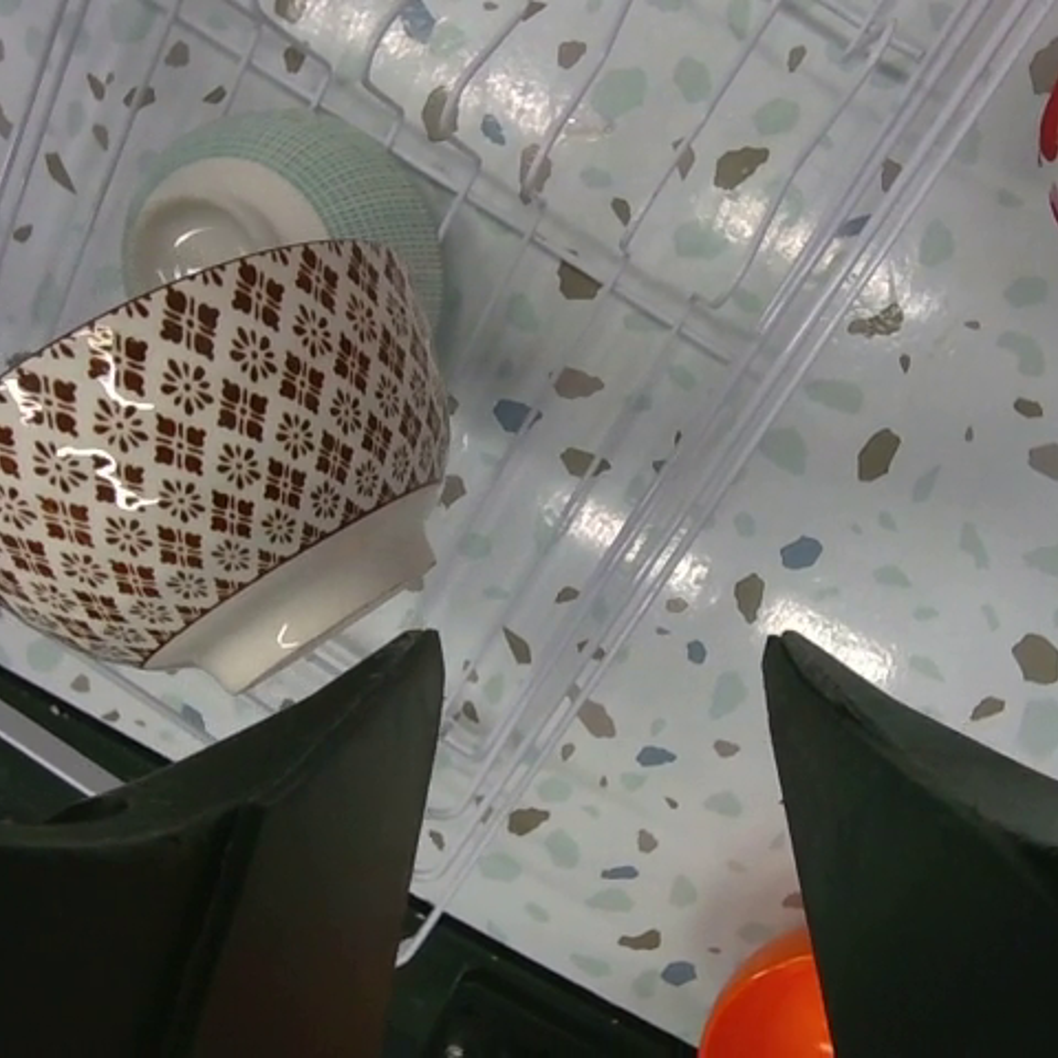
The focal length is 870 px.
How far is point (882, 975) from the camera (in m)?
0.09
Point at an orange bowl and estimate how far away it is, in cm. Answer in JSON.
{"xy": [770, 1012], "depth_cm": 34.7}
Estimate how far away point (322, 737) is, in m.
0.10
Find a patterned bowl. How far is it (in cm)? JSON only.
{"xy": [197, 483], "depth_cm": 14.8}
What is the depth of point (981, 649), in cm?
32.6
